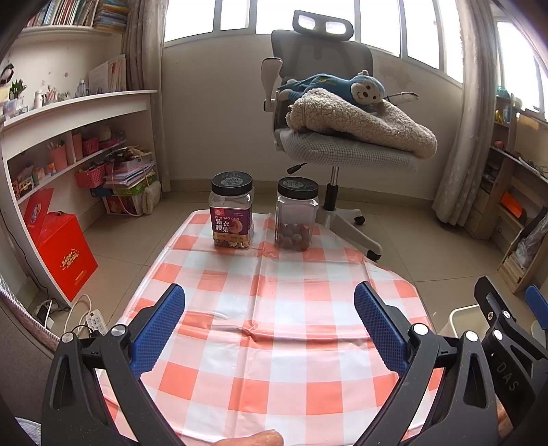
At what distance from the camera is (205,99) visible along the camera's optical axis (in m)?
1.096

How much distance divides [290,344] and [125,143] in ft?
5.006

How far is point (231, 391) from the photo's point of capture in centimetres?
24.0

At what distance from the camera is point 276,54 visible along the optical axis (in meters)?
0.698

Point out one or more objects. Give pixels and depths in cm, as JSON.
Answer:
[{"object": "orange-and-white checked cloth", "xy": [274, 329], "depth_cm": 34.0}, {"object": "labelled nut jar", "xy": [232, 214], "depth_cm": 46.8}]

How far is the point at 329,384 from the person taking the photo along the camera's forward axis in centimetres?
25.1

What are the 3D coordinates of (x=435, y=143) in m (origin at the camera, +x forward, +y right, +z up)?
(0.543, 0.601, 0.303)

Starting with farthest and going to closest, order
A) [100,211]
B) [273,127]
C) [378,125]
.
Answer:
[100,211]
[273,127]
[378,125]

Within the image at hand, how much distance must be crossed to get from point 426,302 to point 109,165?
1.778m

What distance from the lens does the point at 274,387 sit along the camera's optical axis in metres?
0.250

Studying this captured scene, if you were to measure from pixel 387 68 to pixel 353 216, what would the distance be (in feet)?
3.313

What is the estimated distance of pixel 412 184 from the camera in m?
1.296

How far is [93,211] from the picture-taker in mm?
1068

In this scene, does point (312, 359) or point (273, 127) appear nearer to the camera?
point (312, 359)

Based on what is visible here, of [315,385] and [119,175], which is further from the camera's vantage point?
[119,175]

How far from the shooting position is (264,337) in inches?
12.80

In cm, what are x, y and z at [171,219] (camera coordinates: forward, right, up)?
(113.9, -57.1, 4.7)

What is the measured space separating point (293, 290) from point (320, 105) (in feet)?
1.542
